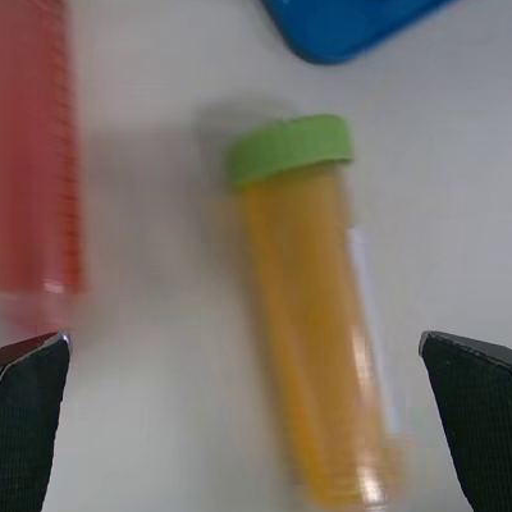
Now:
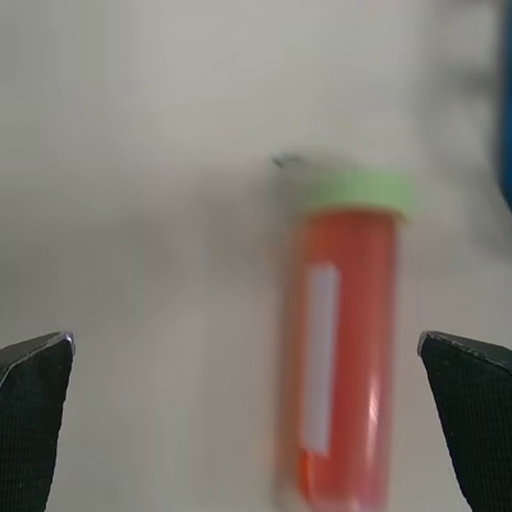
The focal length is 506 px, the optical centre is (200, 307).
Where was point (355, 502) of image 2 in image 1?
[47, 277]
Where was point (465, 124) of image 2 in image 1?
out of view
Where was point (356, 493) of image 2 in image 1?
[48, 266]
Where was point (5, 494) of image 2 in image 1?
on the gripper
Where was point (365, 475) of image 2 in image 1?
[58, 245]
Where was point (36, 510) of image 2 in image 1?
on the gripper
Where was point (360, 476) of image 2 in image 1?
[51, 247]
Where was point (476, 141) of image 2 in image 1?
out of view
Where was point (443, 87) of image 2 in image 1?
out of view
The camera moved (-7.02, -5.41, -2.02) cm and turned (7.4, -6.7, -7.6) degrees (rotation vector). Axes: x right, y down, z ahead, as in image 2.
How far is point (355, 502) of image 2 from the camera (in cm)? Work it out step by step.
In image 1: (47, 277)
Lens distortion: small
Without the rotation = (47, 277) rotated by (-7.4, 6.7, 7.6) degrees = (111, 327)
Parallax in x = 111 - 355 = -244 px
Pixels from centre = 111 - 200 = -89 px
Depth = (focal length * move right - pixels from centre * move ahead) / parallax = (506 * (-7.02) - (-89) * (-2.02)) / (-244) = (-3552.12 - 179.78) / (-244) = -3731.9 / (-244) = 15.3 cm
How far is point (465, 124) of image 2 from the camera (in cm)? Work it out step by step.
In image 1: out of view, so can't triangulate
Depth: about 18.2 cm
